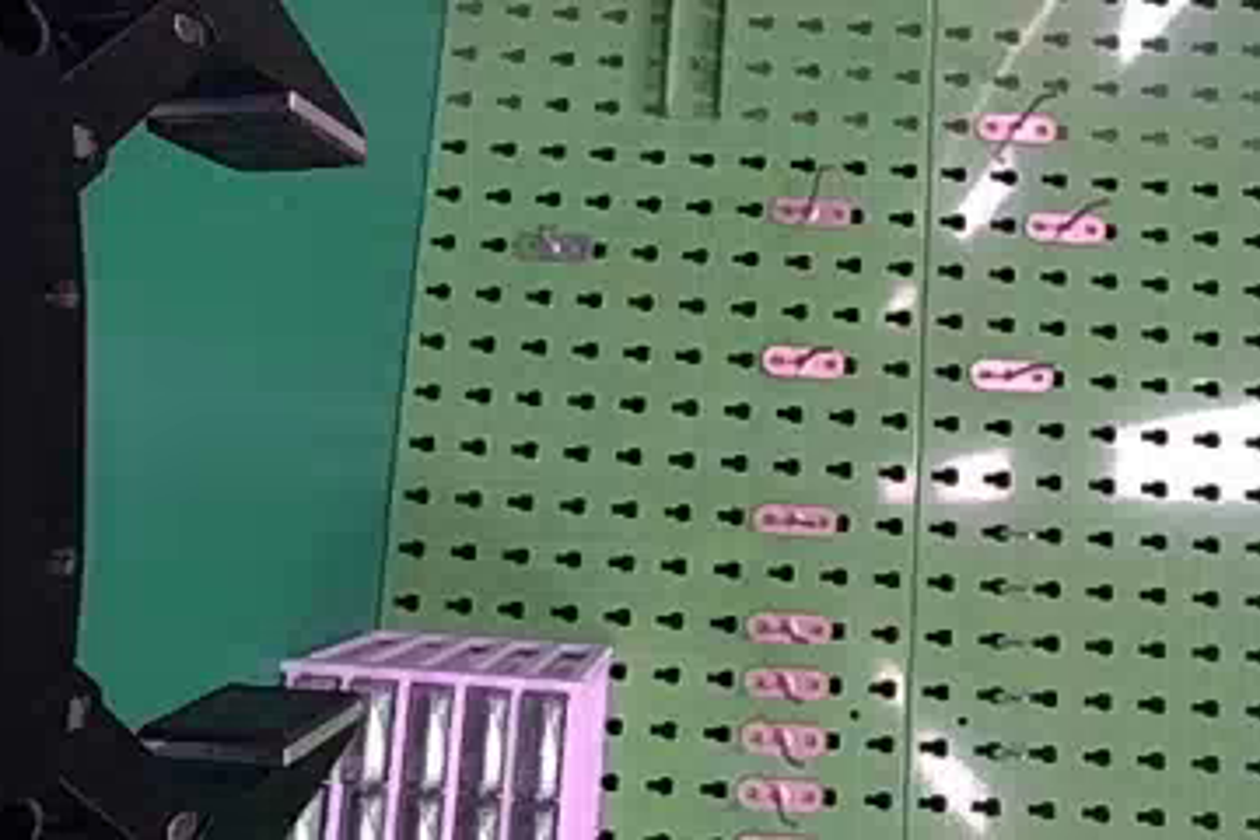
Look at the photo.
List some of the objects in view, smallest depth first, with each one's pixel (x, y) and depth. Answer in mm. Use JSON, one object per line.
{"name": "pink pegboard hook", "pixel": [785, 796], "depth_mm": 681}
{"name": "pink pegboard hook", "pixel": [796, 743], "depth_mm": 685}
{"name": "pink pegboard hook", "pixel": [764, 684], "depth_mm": 692}
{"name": "pink pegboard hook", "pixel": [764, 628], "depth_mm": 699}
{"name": "pink pegboard hook", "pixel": [771, 519], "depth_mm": 708}
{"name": "pink pegboard hook", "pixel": [988, 376], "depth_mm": 719}
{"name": "pink pegboard hook", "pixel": [782, 362], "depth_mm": 721}
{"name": "pink pegboard hook", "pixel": [1083, 225], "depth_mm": 729}
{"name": "pink pegboard hook", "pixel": [813, 211], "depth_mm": 733}
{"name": "pink pegboard hook", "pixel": [995, 127], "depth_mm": 740}

